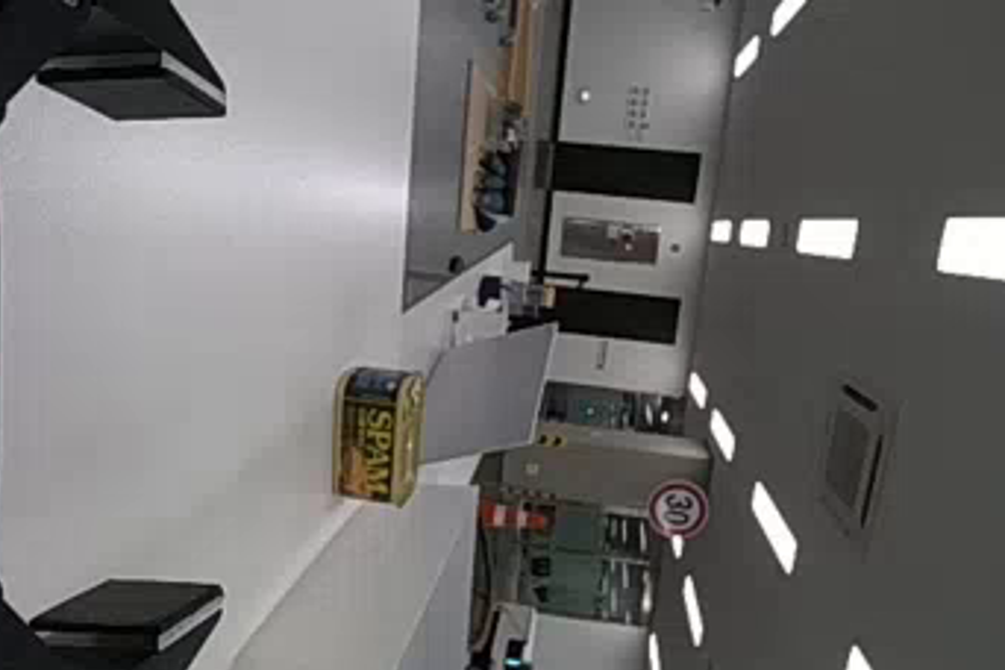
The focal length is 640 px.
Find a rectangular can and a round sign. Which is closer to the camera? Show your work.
Rectangular can: pixel (377, 424), depth ~ 44.8 cm
Round sign: pixel (680, 501), depth ~ 487.6 cm
Comparison: 44.8 < 487.6
Answer: rectangular can
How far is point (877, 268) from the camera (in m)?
4.013
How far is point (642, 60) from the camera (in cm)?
934.0
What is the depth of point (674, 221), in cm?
983.1
